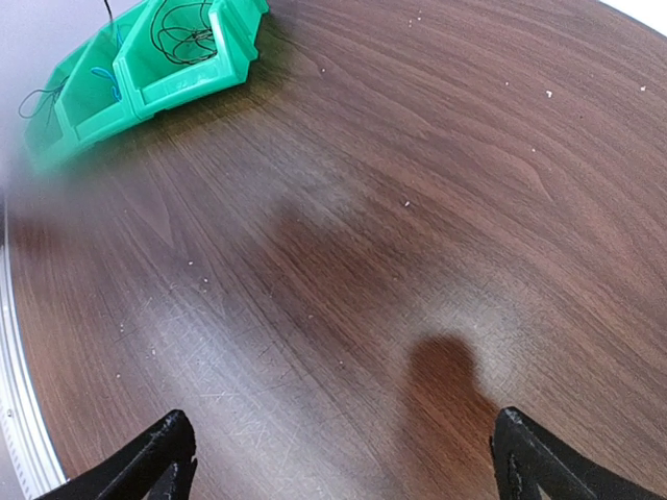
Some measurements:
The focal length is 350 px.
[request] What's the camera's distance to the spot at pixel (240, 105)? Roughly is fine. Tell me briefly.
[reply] Depth: 29 centimetres.
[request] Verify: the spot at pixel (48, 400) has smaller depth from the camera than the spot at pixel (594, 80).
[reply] No
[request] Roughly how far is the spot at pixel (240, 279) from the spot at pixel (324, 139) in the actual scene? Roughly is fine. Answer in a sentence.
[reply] My estimate is 12 centimetres.
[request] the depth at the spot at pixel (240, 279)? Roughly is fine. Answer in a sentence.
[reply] I'd say 23 centimetres.
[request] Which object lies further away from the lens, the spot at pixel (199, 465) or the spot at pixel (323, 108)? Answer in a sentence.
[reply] The spot at pixel (323, 108) is farther.
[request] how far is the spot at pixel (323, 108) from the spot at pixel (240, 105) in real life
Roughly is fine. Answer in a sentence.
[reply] That's roughly 9 centimetres.
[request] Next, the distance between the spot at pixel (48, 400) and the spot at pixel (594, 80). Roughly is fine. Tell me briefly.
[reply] About 58 centimetres.
